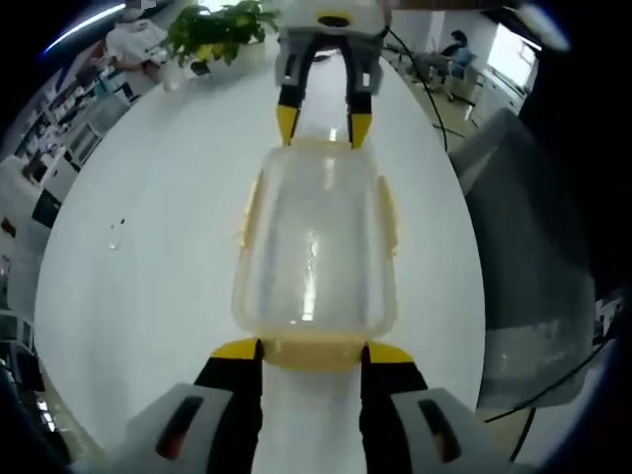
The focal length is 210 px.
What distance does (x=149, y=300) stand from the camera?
8.24 inches

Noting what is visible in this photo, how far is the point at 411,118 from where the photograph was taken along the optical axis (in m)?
0.362

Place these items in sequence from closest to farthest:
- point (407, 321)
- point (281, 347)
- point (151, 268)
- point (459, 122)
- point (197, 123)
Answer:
point (281, 347) → point (407, 321) → point (151, 268) → point (197, 123) → point (459, 122)

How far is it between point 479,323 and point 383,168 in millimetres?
264

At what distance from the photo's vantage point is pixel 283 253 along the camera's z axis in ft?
0.653

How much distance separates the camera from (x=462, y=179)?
31.0cm

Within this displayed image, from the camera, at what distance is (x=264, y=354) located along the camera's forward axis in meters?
0.106

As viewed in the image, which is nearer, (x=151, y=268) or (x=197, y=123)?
(x=151, y=268)

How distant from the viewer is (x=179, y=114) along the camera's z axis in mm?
400

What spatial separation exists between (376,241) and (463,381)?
21.6 centimetres

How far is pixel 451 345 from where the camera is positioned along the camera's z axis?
7.38 inches

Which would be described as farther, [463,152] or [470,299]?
[463,152]

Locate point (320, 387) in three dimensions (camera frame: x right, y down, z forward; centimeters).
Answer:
(0.7, 14.5, 17.6)

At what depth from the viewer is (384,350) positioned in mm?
93

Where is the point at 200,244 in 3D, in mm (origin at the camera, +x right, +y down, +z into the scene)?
(-144, -1, 241)

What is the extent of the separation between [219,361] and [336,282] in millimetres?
129

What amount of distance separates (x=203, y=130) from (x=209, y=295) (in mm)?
342

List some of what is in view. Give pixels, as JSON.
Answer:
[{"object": "clear rectangular plastic food container", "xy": [314, 252]}]
